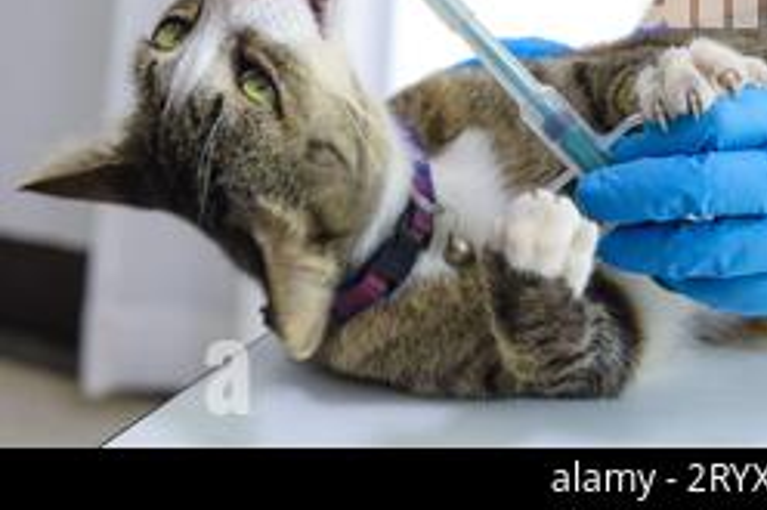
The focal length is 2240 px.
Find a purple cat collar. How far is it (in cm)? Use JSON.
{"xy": [394, 245], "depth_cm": 88.6}
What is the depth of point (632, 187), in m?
0.80
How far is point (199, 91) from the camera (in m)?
0.90
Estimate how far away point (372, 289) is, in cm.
87.7
